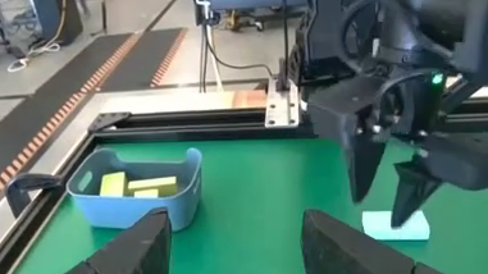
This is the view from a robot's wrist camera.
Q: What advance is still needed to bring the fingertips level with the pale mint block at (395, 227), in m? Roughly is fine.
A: 0.22 m
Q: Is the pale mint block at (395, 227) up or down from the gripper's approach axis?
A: down
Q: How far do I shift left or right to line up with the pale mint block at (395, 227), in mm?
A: 162 mm to the right
